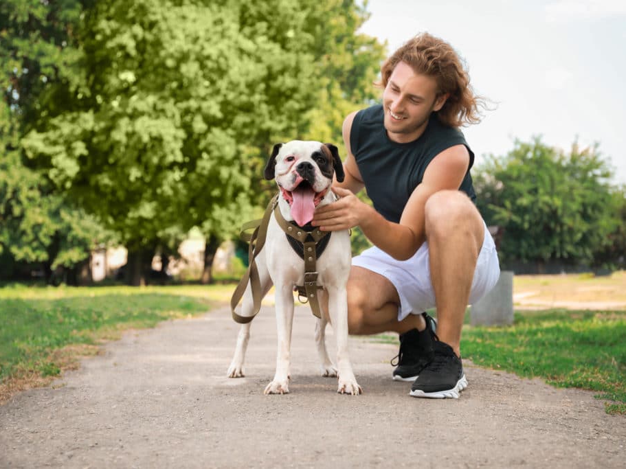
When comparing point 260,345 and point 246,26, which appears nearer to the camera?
point 260,345

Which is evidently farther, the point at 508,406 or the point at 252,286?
the point at 252,286

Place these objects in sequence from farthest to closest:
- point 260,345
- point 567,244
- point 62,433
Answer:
1. point 567,244
2. point 260,345
3. point 62,433

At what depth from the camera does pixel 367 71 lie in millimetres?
27968

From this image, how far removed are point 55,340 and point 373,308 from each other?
397 cm

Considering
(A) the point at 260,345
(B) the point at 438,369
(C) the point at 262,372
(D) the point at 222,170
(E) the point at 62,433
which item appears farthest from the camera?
(D) the point at 222,170

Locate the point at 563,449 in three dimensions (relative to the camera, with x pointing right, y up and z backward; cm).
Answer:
(101, -87, -292)

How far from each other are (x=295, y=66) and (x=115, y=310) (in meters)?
13.2

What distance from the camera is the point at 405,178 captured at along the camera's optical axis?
4.65 meters

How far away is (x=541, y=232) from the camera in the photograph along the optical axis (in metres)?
44.0

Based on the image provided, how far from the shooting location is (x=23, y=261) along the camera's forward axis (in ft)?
99.0

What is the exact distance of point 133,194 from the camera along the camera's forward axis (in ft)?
74.5

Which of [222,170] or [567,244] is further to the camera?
[567,244]

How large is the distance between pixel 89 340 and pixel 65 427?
160 inches

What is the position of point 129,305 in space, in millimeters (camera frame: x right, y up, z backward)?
(-3219, -1242, -12863)

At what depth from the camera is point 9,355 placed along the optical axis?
20.0 ft

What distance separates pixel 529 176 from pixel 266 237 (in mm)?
43438

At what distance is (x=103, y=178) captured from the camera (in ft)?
70.5

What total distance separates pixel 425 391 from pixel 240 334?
1418mm

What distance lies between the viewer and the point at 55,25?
2333 centimetres

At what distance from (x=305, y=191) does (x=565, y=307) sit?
35.3 feet

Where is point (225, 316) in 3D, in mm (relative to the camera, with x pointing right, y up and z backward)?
(-1422, -1334, -11925)

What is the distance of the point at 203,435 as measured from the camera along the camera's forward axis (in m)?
3.19
